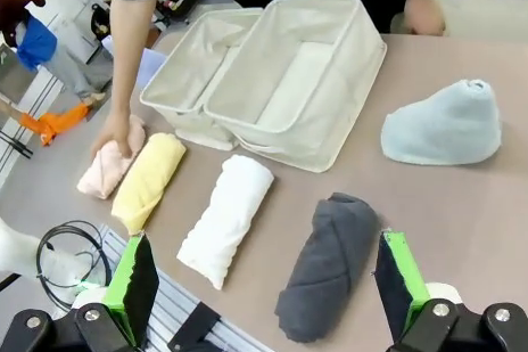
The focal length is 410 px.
the white roll at (207,250) long side: 0.206 m
the white roll at (207,250) aperture needed: 0.076 m
the dark grey towel at (333,255) depth (from camera): 0.522 m
